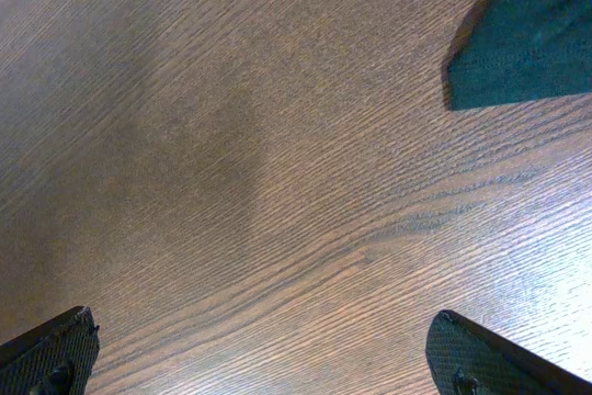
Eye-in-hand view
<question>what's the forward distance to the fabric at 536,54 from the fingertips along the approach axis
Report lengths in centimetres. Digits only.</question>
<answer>12.5</answer>
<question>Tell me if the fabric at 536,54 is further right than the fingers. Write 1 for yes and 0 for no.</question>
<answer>1</answer>
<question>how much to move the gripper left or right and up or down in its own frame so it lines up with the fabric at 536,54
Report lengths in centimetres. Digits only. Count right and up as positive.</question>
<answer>[14.1, 6.2]</answer>
